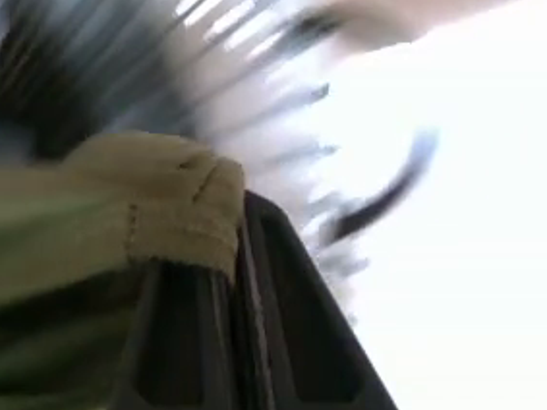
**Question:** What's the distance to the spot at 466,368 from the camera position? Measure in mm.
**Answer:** That's 691 millimeters.

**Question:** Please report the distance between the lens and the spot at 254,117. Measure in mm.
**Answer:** The depth is 455 millimeters.

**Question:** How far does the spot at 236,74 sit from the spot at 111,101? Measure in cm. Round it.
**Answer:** I get 16 centimeters.

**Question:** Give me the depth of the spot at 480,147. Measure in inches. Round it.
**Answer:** 30 inches, roughly.

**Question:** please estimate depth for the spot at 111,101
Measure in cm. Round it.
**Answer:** 56 centimeters, roughly.

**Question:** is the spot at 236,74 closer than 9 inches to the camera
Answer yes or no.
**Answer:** No

